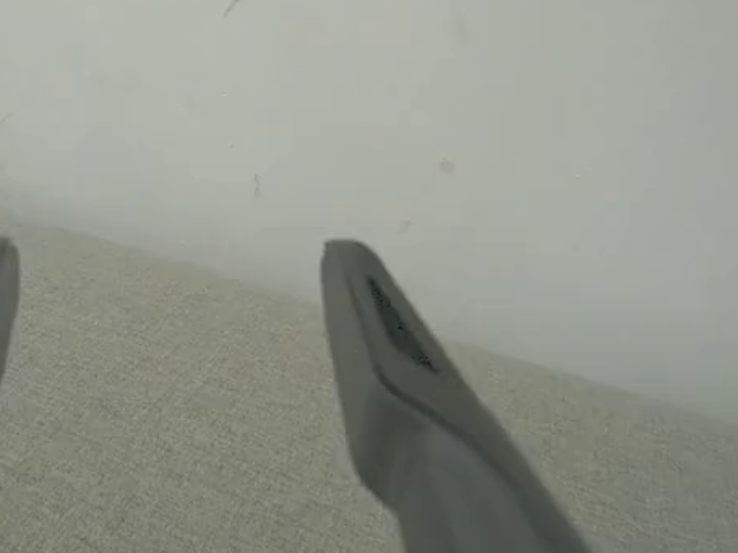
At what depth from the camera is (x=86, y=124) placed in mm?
588

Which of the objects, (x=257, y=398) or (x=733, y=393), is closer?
(x=257, y=398)

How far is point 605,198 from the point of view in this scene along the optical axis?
51.6 centimetres

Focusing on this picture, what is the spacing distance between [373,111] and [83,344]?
259 mm

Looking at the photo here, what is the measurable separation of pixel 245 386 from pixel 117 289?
107mm

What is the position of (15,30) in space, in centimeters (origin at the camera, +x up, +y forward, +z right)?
(19.2, 56.8, -26.9)

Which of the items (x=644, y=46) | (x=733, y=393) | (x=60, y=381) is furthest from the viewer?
(x=733, y=393)

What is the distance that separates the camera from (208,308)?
40.5 cm

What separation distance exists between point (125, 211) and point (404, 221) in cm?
22.3

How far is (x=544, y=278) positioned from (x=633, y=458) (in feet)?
0.68

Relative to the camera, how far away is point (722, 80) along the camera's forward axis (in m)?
0.47

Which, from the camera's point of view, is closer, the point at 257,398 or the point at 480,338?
the point at 257,398

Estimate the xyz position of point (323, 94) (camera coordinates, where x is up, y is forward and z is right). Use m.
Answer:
(0.121, 0.530, -0.029)

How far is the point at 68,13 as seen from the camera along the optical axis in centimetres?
55.0

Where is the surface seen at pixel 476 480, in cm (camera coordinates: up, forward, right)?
(-1.9, 7.8, 0.9)

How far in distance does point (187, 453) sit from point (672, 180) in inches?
13.14

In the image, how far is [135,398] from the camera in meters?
0.33

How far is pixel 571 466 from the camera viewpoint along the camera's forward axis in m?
0.34

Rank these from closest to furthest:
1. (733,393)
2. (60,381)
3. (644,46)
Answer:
(60,381) < (644,46) < (733,393)

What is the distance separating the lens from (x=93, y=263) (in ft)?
1.42

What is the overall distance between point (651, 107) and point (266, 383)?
27.9 centimetres

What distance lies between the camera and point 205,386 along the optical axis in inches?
13.49
